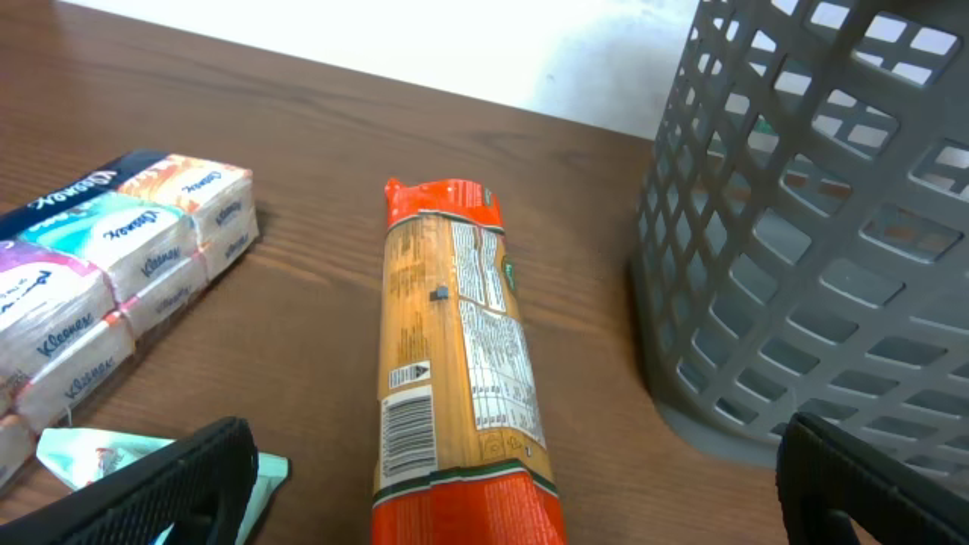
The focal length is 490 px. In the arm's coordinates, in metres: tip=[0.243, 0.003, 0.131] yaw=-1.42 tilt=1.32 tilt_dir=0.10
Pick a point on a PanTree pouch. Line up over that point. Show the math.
PanTree pouch: at (82, 454)
Going straight down, the gripper lands: below the picture
Offset right in the picture ≈ -0.127 m
Offset up in the picture ≈ 0.038 m
Picture right, in the arm's axes = (cos(yaw), sin(yaw)) = (cos(-1.42), sin(-1.42)) = (0.150, -0.989)
Picture up, in the arm's axes = (-sin(yaw), cos(yaw)) = (0.989, 0.150)
Move = offset right · picture right + offset up · picture up = -0.127 · (0.150, -0.989) + 0.038 · (0.989, 0.150) = (0.019, 0.131) m
Goal = tip + move = (0.243, 0.003) + (0.019, 0.131) = (0.262, 0.134) m
Distance to move = √(0.019² + 0.131²) = 0.132 m
Lined up before moving (within 0.02 m)? 0.132 ≥ 0.02, so no
